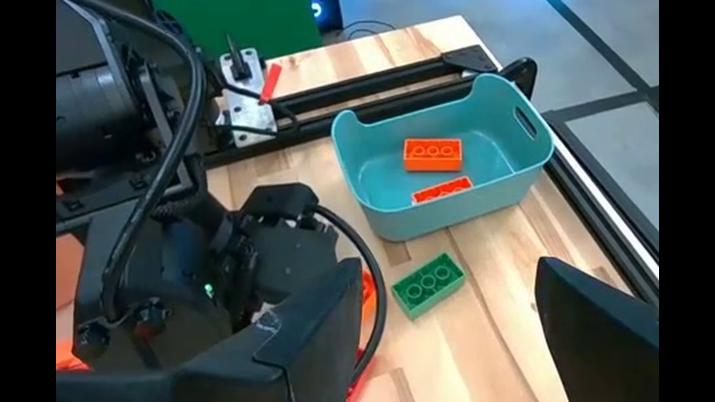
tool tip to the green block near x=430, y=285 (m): 0.307
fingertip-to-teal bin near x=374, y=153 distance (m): 0.411
